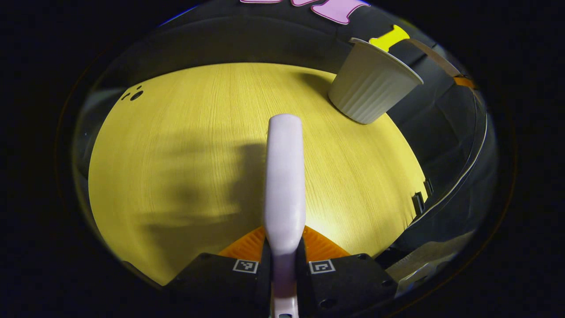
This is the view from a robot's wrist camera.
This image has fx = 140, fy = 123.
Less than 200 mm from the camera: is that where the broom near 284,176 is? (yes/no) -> Yes.
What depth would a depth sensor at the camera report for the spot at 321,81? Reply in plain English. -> The spot at 321,81 sits about 407 mm away.
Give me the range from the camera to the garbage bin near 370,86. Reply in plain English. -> 234 mm or so.
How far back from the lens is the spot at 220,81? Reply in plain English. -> Depth: 292 mm.
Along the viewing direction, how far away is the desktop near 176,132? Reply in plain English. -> 208 mm from the camera.
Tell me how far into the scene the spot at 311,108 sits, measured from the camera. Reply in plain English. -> Approximately 320 mm.
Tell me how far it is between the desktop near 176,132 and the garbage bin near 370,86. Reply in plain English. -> Best guess: 427 mm.
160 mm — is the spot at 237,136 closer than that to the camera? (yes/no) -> No.
